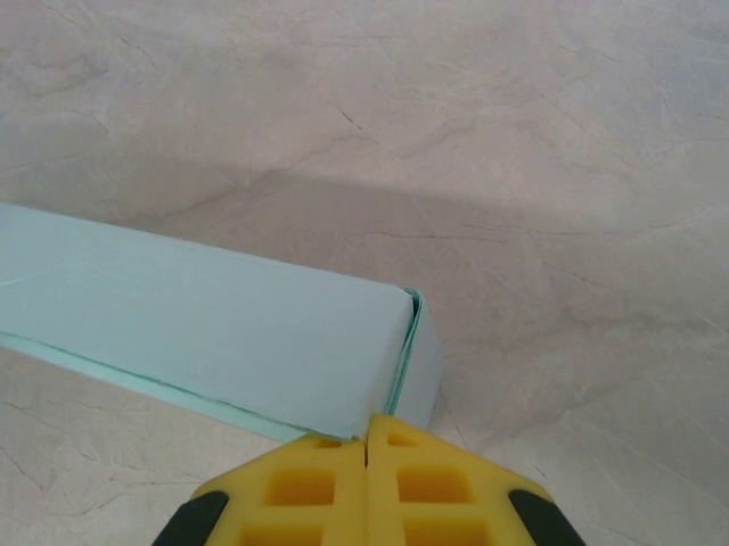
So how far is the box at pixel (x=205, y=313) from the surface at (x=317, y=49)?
22.1 cm.
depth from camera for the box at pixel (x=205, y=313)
10.9 cm.
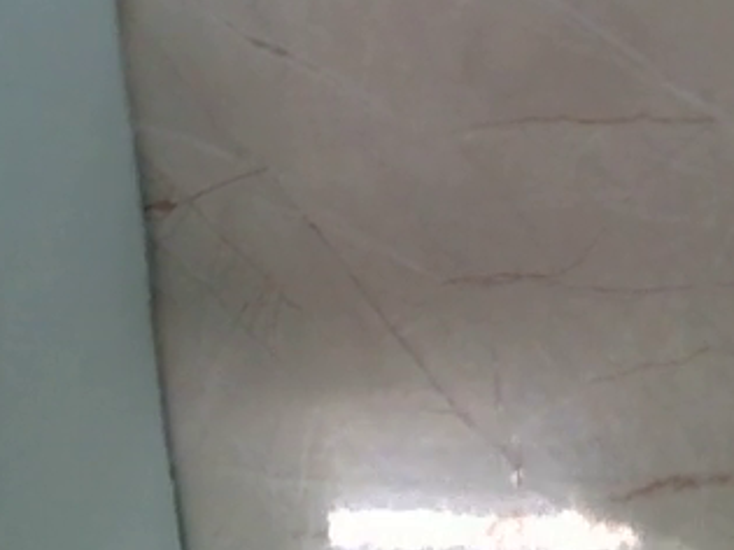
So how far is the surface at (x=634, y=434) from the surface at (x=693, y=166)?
3.0 cm.
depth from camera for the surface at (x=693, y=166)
9.1 cm.
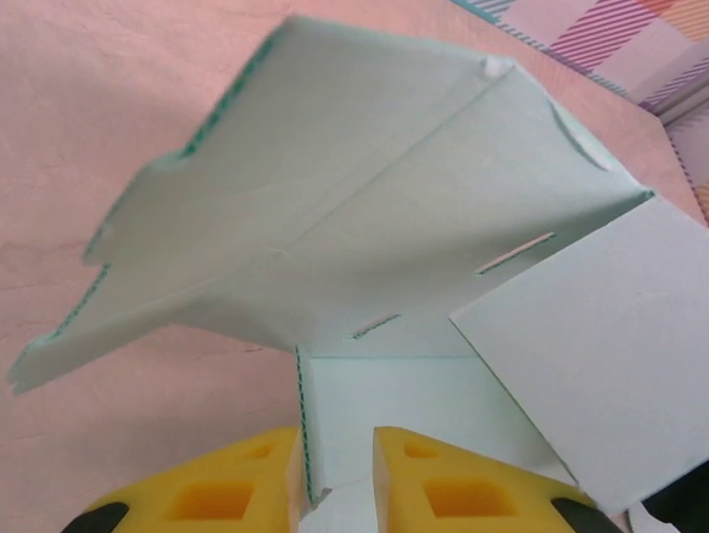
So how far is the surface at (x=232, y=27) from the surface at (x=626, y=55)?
54.7 cm.
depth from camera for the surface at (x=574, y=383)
7.6 cm.
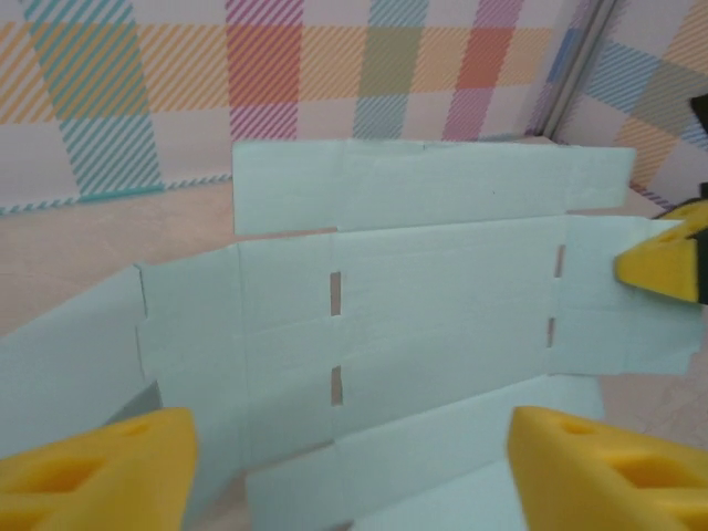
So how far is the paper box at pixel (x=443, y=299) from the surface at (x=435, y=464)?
9.5 cm.
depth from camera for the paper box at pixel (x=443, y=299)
21.9 cm.
